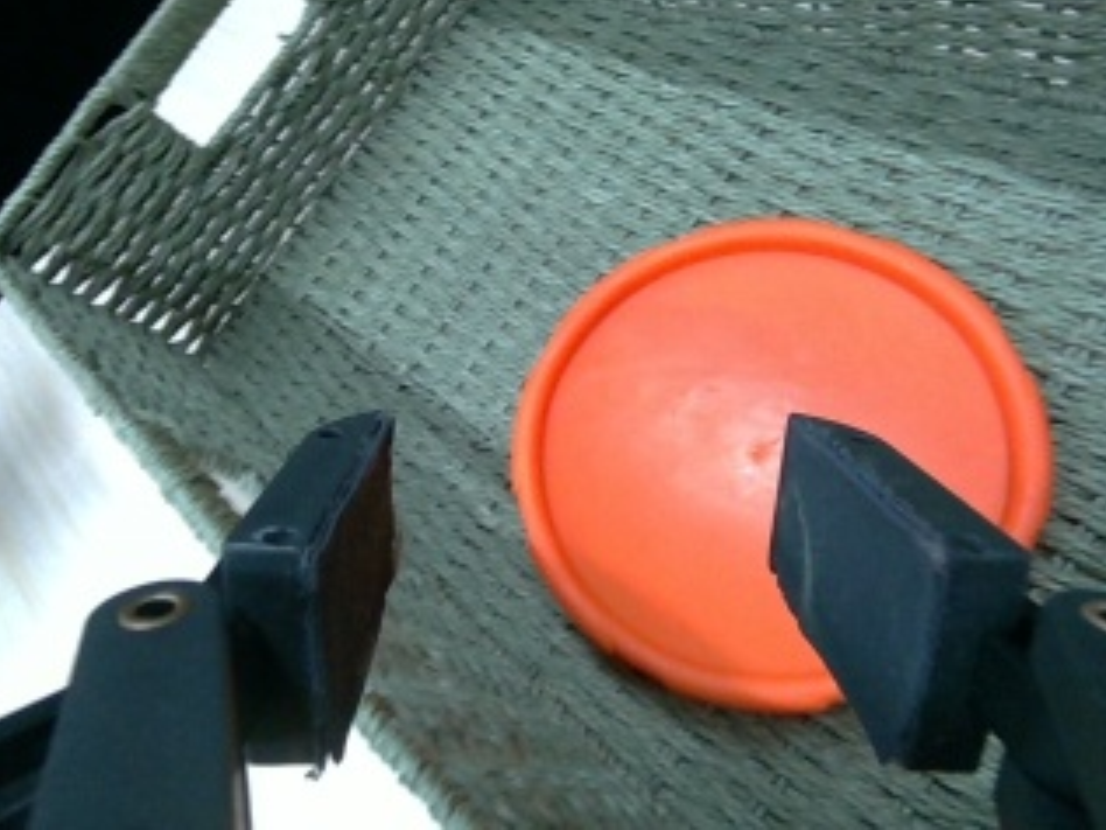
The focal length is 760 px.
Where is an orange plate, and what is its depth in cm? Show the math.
Position in the image: (775, 316)
Opposite edges: (571, 615), (963, 288)
Span in pixels = √((963 - 571)² + (615 - 288)²) = 510 px
Physical span ≈ 14.9 cm
Distance = focal length · physical span / span in pixels = 760 · 14.9 / 510 = 22.2 cm
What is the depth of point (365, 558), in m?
0.09
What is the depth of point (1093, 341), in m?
0.21
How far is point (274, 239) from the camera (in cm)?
37.9
